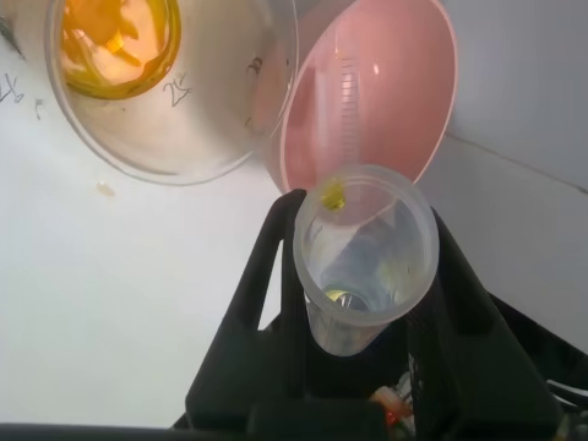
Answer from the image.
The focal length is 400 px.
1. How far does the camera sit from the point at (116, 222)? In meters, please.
0.25 m
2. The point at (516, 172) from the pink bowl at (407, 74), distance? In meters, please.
0.20 m
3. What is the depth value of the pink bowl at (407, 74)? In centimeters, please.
28 cm
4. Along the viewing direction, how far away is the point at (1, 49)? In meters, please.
0.18 m
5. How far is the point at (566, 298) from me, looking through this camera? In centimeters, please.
51 cm
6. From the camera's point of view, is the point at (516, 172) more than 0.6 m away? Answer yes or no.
no
